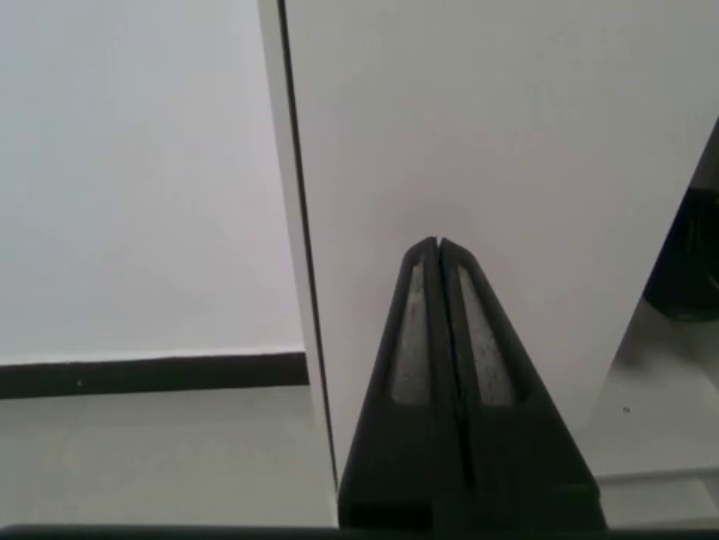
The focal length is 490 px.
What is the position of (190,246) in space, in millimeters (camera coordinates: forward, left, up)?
(571, 189, 26)

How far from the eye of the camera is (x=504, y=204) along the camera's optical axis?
0.258m

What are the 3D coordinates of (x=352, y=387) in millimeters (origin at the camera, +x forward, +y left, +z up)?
(338, 4, -81)

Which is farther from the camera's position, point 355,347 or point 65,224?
point 65,224

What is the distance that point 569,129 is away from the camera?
23.4 centimetres

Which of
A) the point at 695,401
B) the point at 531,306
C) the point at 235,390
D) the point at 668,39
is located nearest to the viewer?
the point at 668,39

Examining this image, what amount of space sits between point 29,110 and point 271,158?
22.0 cm

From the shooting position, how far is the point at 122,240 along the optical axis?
1.852ft

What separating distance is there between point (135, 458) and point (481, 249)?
22.06 inches

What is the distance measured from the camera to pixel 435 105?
0.223 metres

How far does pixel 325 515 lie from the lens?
568mm

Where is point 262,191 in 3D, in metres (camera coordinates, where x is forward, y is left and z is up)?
(0.529, 0.101, 0.083)

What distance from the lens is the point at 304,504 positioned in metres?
0.581

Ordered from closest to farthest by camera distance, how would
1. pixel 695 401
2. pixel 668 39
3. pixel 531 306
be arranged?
pixel 668 39 < pixel 531 306 < pixel 695 401

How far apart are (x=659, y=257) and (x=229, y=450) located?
1.768 ft

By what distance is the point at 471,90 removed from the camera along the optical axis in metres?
0.220

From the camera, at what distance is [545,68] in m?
0.216

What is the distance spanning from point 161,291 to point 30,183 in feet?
0.560

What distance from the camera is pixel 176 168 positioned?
1.684 feet

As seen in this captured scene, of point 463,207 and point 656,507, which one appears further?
point 656,507

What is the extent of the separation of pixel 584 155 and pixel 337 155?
0.413ft

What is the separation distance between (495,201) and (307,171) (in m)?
0.099

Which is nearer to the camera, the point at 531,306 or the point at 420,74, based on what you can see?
the point at 420,74
